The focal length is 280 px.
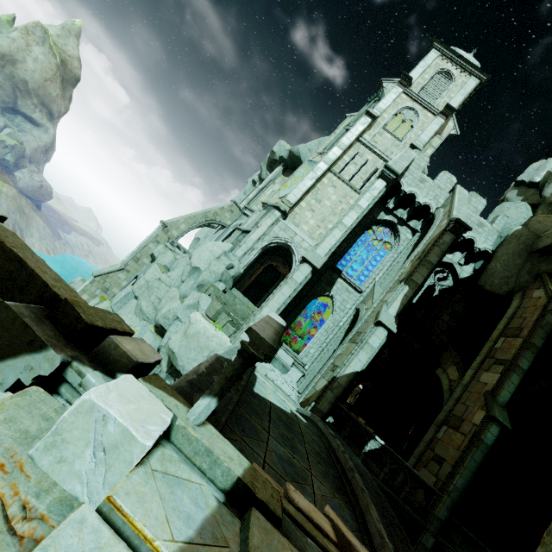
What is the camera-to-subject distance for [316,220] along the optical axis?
19.4 m

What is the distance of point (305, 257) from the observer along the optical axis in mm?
12141

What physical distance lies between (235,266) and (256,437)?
1404 cm

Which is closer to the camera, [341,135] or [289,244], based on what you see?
[289,244]

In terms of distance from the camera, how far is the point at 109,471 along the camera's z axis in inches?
63.8

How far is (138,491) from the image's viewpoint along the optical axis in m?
1.55

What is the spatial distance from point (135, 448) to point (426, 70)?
3168 centimetres

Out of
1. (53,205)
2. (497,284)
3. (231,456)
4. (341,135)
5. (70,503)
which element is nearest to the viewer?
(70,503)

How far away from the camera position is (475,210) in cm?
1859

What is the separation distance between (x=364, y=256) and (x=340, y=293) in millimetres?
8441

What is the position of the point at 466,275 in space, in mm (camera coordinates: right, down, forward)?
(12791, -29, 18562)

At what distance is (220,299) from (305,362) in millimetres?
6528

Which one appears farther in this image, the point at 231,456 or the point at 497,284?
the point at 497,284

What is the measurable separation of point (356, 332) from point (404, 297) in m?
2.78

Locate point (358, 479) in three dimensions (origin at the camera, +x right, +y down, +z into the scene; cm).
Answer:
(147, 365, 494)

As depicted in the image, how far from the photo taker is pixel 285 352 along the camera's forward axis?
56.4 ft

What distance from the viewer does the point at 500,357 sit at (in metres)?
13.2

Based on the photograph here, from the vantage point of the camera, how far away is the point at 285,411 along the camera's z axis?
6703mm

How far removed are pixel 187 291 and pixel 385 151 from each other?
17.6 m

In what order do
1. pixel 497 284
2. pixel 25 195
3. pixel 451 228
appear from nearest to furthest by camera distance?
pixel 451 228 → pixel 497 284 → pixel 25 195

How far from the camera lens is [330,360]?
13.6 metres

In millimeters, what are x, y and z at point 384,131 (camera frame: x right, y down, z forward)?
(8285, -11058, 21125)

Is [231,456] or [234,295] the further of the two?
[234,295]
